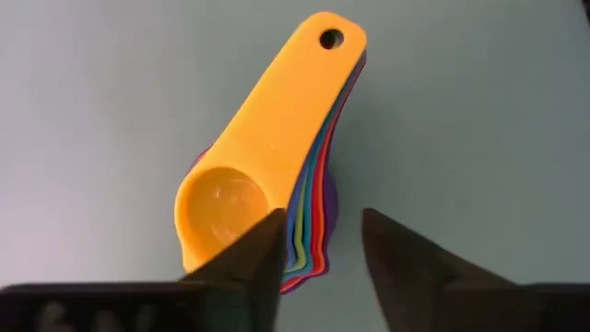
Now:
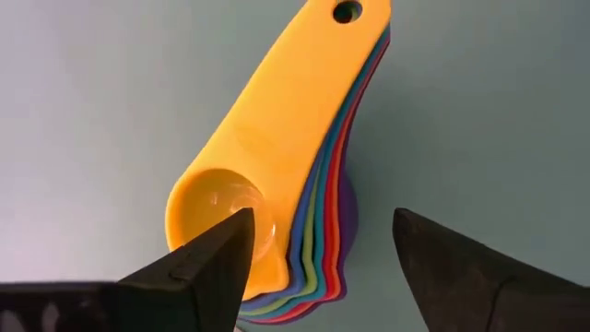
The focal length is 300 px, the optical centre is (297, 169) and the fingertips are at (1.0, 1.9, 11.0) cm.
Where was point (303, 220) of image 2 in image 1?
[295, 211]
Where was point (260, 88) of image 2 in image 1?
[261, 101]
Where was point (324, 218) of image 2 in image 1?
[312, 208]
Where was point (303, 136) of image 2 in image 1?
[297, 140]
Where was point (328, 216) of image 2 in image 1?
[315, 206]
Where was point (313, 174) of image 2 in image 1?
[303, 173]
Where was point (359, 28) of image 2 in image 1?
[340, 54]
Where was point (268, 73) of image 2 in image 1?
[268, 88]
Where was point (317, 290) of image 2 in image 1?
[306, 266]
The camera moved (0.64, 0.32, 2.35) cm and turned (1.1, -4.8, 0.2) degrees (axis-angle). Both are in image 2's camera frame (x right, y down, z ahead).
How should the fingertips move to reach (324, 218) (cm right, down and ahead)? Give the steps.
Same point in image 1: (312, 208)
Lens distortion: small, but there's too little parallax to triangulate reliably
Estimated depth ≈ 10.3 cm
Right of the camera = (x − centre x) × depth ÷ focal length = (324 − 297) × 10.3 ÷ 300 = 0.9 cm
Down from the camera = (y − centre y) × depth ÷ focal length = (218 − 169) × 10.3 ÷ 300 = 1.7 cm
Offset = (right, down, depth) − fingertips = (0.9, 1.7, 10.3) − (1.0, 1.9, 11.0) = (-0.1, -0.2, -0.7) cm
Between the fingers? yes
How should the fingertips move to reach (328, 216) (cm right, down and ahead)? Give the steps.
Same point in image 1: (315, 206)
Lens distortion: small, but there's too little parallax to triangulate reliably
Estimated depth ≈ 10.4 cm
Right of the camera = (x − centre x) × depth ÷ focal length = (328 − 297) × 10.4 ÷ 300 = 1.1 cm
Down from the camera = (y − centre y) × depth ÷ focal length = (216 − 169) × 10.4 ÷ 300 = 1.6 cm
Offset = (right, down, depth) − fingertips = (1.1, 1.6, 10.4) − (1.0, 1.9, 11.0) = (0.1, -0.3, -0.6) cm
Between the fingers? yes
